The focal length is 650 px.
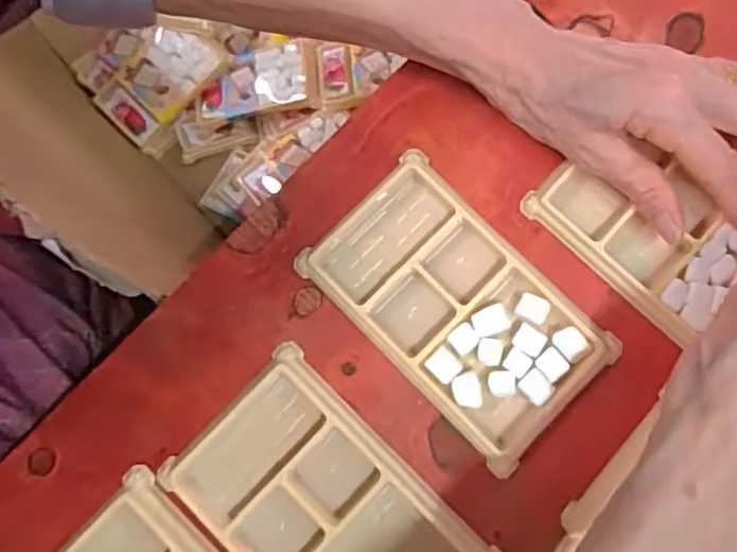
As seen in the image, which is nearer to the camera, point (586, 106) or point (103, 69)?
point (586, 106)

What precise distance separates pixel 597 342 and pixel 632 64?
12.2cm

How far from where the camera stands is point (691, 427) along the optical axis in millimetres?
197

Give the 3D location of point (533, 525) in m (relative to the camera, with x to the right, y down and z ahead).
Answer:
(0.074, 0.109, 0.282)

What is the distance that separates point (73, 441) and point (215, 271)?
9.5 cm

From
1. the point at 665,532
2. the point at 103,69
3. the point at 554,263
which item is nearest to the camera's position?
the point at 665,532

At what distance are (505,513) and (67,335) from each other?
0.279 m

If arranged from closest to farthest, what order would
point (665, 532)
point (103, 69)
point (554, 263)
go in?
point (665, 532), point (554, 263), point (103, 69)

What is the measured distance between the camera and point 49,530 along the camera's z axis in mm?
326

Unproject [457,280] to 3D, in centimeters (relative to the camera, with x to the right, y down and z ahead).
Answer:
(4.4, 0.2, 30.5)

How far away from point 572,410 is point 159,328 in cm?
19.4

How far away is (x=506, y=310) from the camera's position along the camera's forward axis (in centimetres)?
29.5

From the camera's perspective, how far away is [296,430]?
1.026 feet

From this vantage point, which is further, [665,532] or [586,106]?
[586,106]

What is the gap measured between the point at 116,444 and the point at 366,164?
16.9 cm

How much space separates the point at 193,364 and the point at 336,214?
0.094 metres

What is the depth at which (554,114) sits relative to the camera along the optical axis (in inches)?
10.38

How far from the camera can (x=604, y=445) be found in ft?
0.928

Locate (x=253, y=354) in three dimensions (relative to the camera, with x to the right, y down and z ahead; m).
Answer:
(-0.049, 0.035, 0.318)

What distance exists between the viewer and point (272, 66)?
0.680 m

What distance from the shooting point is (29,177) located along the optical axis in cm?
49.0

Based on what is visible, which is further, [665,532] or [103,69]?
[103,69]

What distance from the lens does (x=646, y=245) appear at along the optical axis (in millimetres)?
285
